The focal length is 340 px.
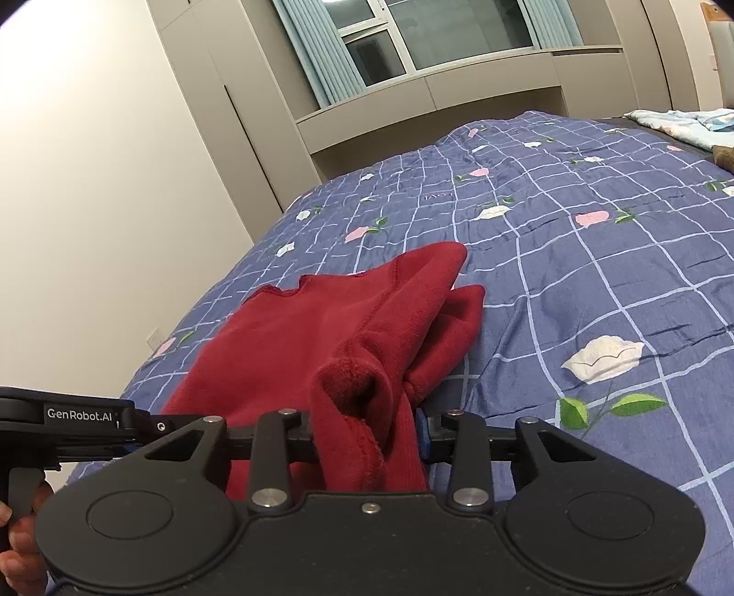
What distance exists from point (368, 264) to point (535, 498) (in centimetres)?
37.6

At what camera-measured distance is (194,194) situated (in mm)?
1491

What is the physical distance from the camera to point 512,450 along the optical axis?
0.088 meters

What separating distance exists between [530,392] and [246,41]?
1.949 meters

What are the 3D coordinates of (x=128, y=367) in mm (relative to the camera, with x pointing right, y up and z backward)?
(-881, -189, -1003)

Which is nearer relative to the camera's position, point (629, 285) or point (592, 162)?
point (629, 285)

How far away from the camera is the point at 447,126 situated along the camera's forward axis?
153.0 centimetres

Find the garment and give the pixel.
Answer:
[320,330]

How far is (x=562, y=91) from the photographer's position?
1215 mm

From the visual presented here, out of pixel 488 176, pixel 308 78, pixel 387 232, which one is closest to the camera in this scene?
pixel 387 232

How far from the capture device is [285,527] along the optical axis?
4.8 cm

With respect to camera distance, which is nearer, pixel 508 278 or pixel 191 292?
pixel 508 278

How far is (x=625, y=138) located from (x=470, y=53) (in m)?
1.867

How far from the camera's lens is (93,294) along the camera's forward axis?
3.003ft

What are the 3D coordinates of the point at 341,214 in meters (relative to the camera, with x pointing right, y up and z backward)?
(-0.063, 0.207, -0.685)

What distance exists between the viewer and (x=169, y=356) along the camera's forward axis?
0.409m

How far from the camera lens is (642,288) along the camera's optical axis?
0.189m

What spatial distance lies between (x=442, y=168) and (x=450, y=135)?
0.412m
